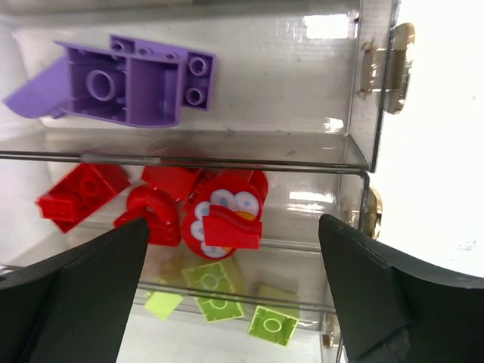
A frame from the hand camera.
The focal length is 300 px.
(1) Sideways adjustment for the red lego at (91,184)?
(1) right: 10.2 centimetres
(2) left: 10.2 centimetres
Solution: (2)
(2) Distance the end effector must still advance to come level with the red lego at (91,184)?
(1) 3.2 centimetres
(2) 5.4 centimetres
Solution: (2)
